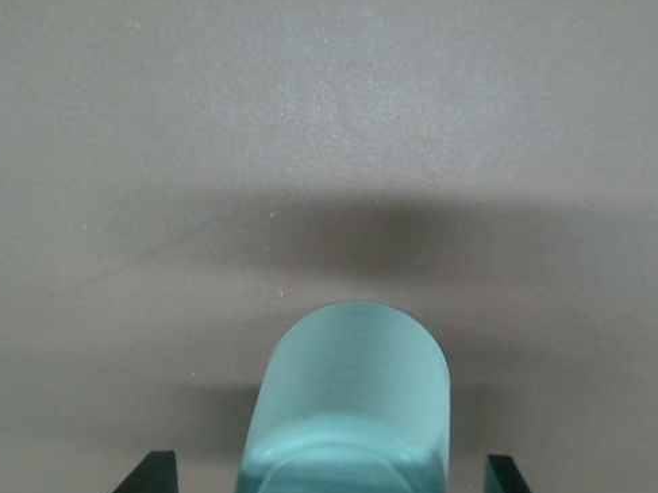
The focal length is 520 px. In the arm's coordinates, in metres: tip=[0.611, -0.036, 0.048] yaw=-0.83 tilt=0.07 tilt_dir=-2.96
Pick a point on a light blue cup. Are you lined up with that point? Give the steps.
Light blue cup: at (342, 477)
Going straight down, the gripper lands at: (336, 467)
Gap right in the image ~ 0.004 m
Gap up in the image ~ 0.014 m
Image right, in the arm's axes = (cos(yaw), sin(yaw)) = (cos(-0.83), sin(-0.83)) = (0.675, -0.738)
Image up, in the arm's axes = (-sin(yaw), cos(yaw)) = (0.738, 0.675)
Move = gap right * image right + gap up * image up = 0.004 * (0.675, -0.738) + 0.014 * (0.738, 0.675) = (0.013, 0.006) m
Goal = tip + move = (0.611, -0.036) + (0.013, 0.006) = (0.624, -0.030) m
Distance to move = sqrt(0.013**2 + 0.006**2) = 0.014 m
Lined up (within 0.02 m)? 0.014 < 0.02, so yes
